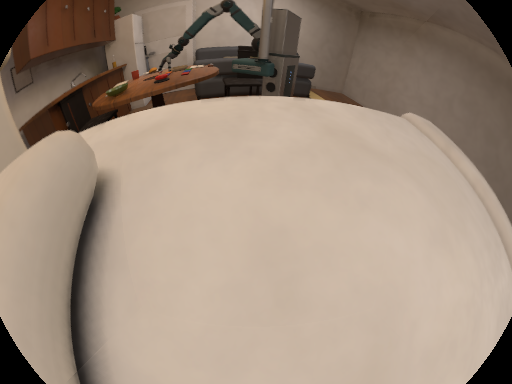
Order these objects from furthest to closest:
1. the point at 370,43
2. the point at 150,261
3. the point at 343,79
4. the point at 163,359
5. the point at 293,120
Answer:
the point at 343,79
the point at 370,43
the point at 293,120
the point at 150,261
the point at 163,359

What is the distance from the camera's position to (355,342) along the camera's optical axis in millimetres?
102

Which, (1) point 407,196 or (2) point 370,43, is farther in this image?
(2) point 370,43

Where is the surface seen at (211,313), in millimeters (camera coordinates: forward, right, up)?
(125, -40, -110)

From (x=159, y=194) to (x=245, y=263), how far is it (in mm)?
147

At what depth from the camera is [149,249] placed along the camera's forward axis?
6.21 inches

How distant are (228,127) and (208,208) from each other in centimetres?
20.4

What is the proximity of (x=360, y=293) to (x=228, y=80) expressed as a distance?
2.307m

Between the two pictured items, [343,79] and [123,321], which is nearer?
[123,321]

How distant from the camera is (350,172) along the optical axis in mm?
269

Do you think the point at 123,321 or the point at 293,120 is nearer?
the point at 123,321

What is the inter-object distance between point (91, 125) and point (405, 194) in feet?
7.315

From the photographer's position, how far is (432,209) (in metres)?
0.225

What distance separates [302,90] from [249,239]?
3410 mm

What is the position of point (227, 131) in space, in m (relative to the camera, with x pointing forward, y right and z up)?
(0.324, -0.057, 0.121)

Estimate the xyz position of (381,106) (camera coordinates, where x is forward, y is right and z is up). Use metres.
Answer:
(2.884, 2.914, 1.985)

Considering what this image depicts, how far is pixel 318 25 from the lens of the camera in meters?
2.436

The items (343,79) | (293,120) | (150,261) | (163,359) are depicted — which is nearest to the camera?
(163,359)

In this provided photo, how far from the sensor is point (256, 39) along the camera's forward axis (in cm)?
73.0

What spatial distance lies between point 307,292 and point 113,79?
3.228 meters

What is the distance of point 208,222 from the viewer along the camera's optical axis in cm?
18.9

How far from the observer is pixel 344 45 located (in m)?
2.855

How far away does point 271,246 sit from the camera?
0.175m
